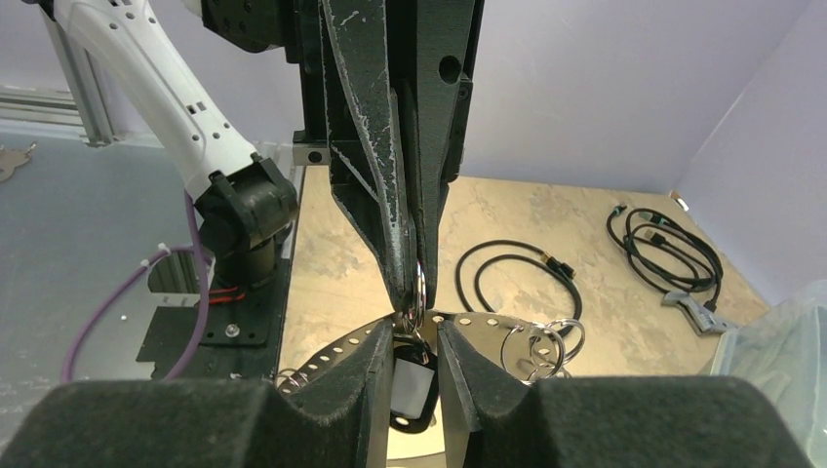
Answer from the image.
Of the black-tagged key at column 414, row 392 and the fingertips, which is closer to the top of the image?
The fingertips.
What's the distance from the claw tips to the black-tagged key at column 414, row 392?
2.6cm.
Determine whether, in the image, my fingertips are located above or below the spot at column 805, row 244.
Below.
